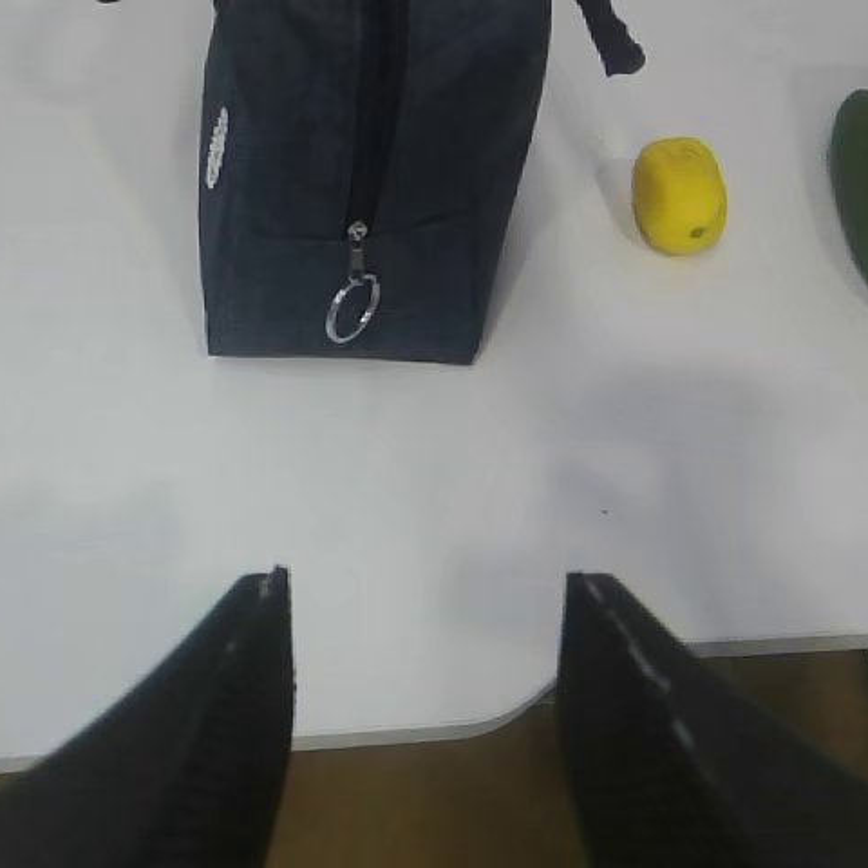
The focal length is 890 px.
The horizontal and vertical correction to target the bag at (x=366, y=163) is 2.0 centimetres to the left and 3.9 centimetres up.
Straight-line range from the fingertips to the lemon at (x=680, y=192): 40.2 centimetres.
The axial distance from the jaws to the bag at (x=366, y=163) is 22.9 centimetres.
